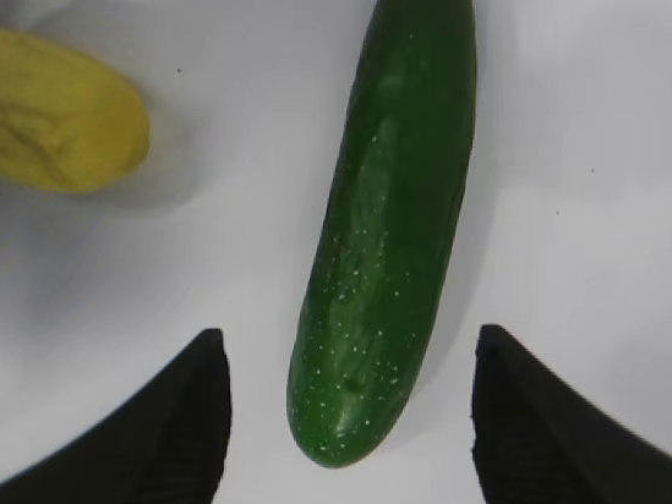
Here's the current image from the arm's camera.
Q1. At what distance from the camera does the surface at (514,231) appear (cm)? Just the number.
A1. 25.9

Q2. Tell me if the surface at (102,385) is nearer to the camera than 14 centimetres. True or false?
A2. false

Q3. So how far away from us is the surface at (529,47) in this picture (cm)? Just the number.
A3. 25.2

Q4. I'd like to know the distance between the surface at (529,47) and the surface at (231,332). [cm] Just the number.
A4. 17.8

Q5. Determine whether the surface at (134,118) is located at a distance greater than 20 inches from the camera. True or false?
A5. false

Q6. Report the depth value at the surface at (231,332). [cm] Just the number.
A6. 26.8

